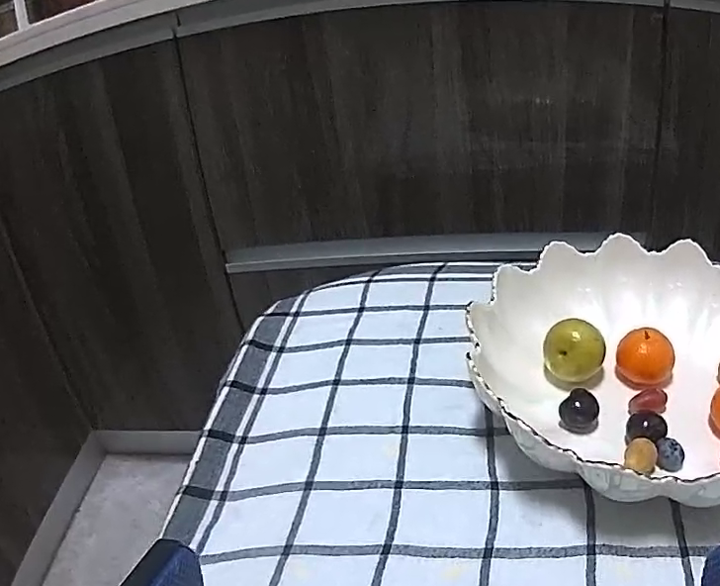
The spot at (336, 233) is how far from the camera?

0.824 metres

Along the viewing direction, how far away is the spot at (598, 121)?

0.688 metres

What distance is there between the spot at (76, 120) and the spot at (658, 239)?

0.822 metres

